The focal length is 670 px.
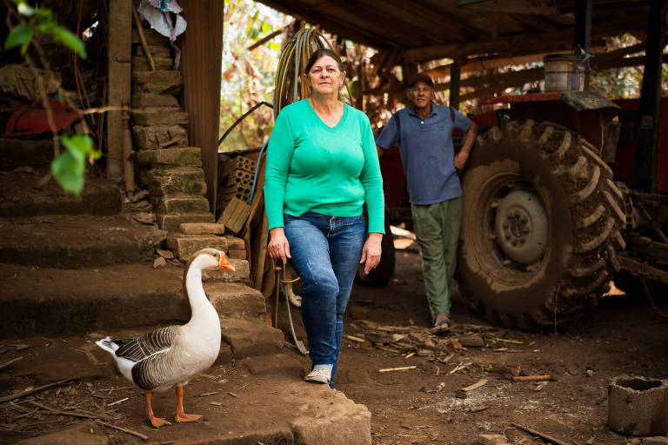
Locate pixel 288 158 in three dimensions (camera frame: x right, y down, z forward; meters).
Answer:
(-0.23, -0.32, 3.36)

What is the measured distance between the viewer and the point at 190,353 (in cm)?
271

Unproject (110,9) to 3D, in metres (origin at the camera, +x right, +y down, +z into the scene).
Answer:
(-1.67, -1.59, 4.98)

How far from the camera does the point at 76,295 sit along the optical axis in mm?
3656

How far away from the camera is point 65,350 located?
3.44 metres

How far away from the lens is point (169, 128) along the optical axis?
5.11 meters

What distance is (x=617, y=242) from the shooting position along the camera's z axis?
4684 mm

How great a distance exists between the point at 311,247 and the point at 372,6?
16.6 ft

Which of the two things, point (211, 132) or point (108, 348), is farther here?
point (211, 132)

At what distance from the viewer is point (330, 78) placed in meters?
3.33

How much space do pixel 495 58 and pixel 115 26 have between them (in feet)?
15.3

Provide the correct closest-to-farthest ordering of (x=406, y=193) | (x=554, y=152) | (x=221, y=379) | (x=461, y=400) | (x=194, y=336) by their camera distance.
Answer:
(x=194, y=336) → (x=221, y=379) → (x=461, y=400) → (x=554, y=152) → (x=406, y=193)

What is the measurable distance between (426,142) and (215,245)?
1928 mm

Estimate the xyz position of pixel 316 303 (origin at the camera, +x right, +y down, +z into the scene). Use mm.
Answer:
(-87, 397, 3260)

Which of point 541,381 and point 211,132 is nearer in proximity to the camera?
point 541,381

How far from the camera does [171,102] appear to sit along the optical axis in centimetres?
523

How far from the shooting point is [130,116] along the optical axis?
520 cm

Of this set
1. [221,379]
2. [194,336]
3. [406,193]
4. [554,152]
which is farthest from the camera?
[406,193]

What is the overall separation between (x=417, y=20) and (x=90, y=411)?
6.13 m

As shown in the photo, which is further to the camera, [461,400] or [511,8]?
[511,8]

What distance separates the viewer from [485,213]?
563 cm

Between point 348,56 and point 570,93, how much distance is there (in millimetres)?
5530

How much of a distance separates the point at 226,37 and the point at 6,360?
11.3 meters
